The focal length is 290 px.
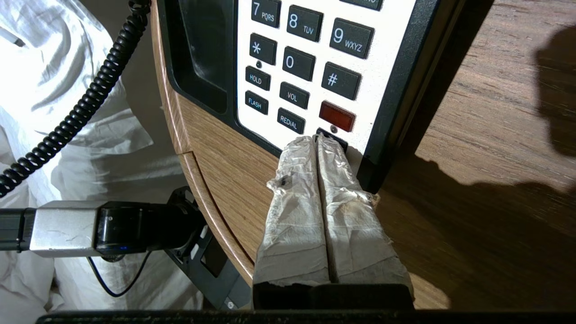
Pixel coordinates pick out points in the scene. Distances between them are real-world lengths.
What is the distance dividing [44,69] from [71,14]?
0.100 metres

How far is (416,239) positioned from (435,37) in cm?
9.4

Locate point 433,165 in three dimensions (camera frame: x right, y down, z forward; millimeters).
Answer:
(62, 1, 122)

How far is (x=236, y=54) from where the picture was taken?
14.1 cm

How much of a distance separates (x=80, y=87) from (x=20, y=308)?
1.048 metres

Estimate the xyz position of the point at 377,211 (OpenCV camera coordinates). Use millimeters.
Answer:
(46, 25, 151)

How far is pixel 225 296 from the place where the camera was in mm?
496

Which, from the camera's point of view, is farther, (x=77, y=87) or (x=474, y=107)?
(x=77, y=87)

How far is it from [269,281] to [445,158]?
0.090 m

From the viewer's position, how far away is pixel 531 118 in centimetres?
9.6

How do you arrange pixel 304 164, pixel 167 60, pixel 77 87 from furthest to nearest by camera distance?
pixel 77 87 > pixel 167 60 > pixel 304 164

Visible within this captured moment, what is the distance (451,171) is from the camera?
118mm

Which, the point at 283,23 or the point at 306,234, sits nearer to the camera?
the point at 306,234

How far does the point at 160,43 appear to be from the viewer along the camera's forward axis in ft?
0.768

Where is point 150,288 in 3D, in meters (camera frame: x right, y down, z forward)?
(-0.395, 0.358, 0.825)

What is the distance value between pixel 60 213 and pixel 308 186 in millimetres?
446

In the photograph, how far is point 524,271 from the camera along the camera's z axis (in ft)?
0.365

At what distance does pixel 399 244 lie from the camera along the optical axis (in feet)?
0.486

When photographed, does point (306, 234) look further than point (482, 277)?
No

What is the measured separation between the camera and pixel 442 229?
0.129 m

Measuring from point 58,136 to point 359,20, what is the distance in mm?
268

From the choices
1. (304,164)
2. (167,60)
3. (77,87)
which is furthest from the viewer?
(77,87)

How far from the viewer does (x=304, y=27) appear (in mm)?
110
